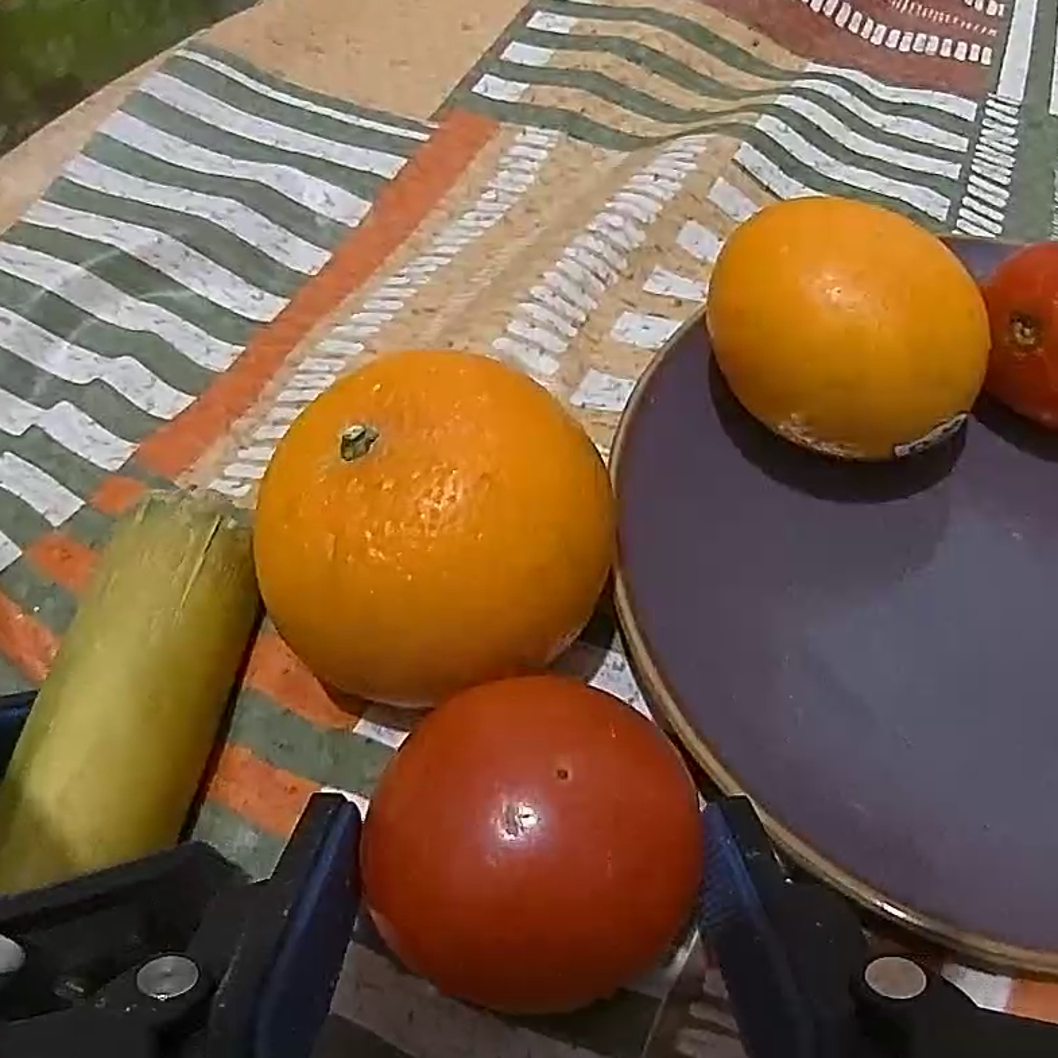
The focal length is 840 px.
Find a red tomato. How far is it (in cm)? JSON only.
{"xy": [535, 844], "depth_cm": 10.0}
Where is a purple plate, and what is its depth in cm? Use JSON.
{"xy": [1020, 669], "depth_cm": 14.0}
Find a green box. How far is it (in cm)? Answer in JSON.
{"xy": [50, 49], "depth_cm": 90.7}
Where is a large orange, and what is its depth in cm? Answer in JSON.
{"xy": [434, 527], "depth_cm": 12.6}
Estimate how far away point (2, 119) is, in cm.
99.1
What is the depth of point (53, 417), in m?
0.222
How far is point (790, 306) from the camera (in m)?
0.148
